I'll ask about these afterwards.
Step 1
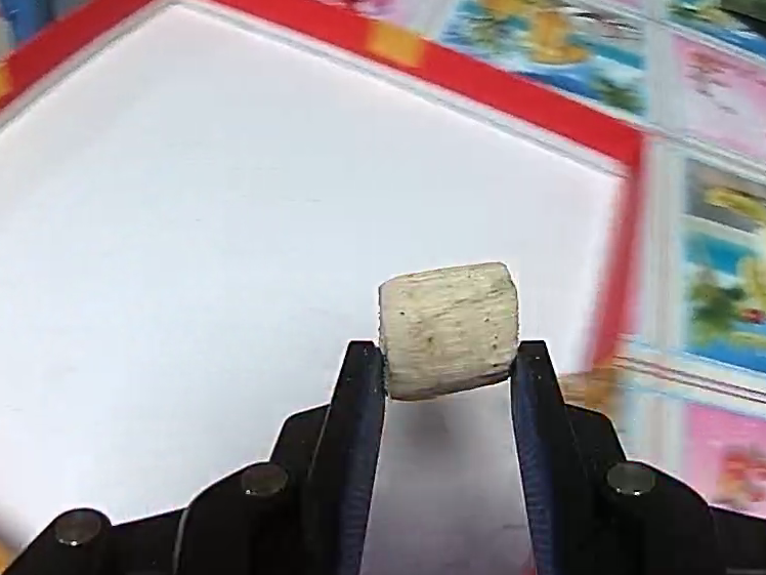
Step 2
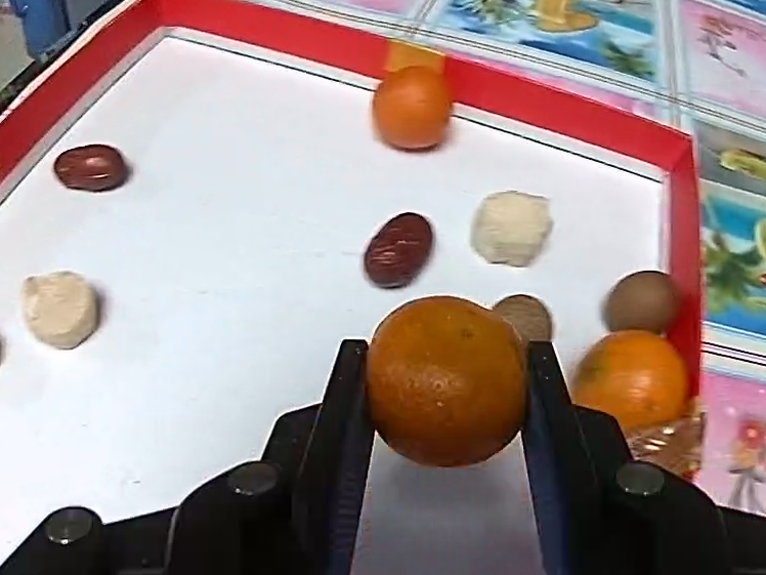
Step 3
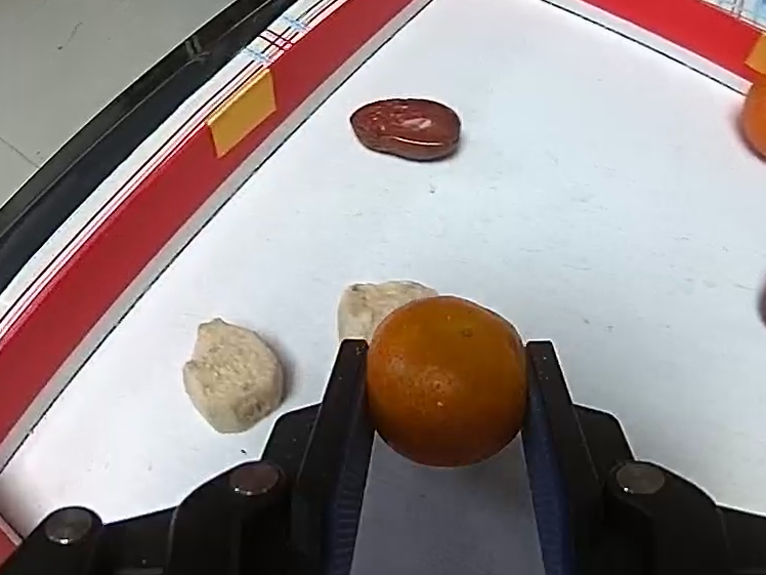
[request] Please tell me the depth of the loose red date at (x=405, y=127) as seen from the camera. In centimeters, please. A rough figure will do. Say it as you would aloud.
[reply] Seventeen centimetres.
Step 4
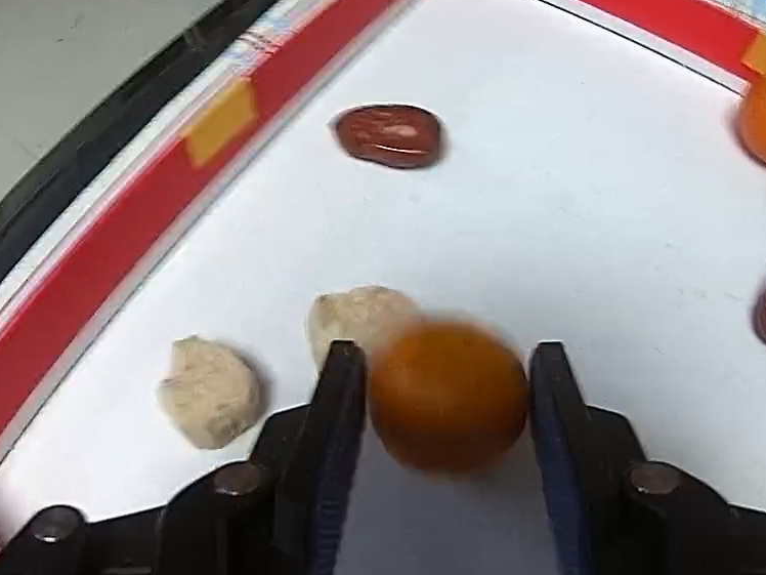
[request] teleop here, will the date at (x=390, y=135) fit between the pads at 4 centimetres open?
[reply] Yes.
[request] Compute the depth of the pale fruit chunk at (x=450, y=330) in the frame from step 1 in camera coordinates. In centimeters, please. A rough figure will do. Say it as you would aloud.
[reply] Twelve centimetres.
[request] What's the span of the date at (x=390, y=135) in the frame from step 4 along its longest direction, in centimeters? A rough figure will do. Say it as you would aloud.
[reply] Three centimetres.
